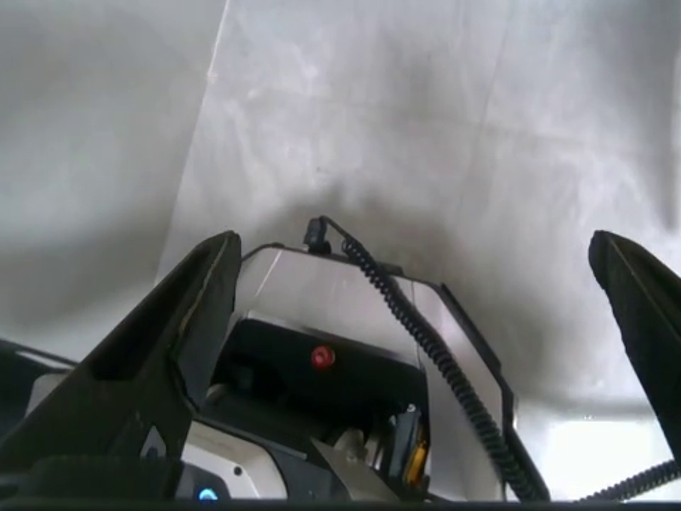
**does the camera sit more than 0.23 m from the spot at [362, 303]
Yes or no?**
yes

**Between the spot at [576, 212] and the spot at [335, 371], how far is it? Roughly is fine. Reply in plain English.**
The spot at [335, 371] and the spot at [576, 212] sit about 0.44 m from each other.

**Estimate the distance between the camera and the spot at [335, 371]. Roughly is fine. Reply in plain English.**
From the viewpoint of this photo, the spot at [335, 371] is 0.55 m away.

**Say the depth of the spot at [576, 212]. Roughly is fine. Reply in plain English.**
From the lens, the spot at [576, 212] is about 0.68 m away.

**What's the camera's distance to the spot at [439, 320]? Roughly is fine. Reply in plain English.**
In camera coordinates, the spot at [439, 320] has a depth of 0.51 m.

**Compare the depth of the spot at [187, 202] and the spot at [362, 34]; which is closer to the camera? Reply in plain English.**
Comparing the spot at [187, 202] with the spot at [362, 34], the nearer to the camera is the spot at [362, 34].

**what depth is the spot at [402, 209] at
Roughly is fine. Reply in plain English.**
The depth at the spot at [402, 209] is 0.79 m.

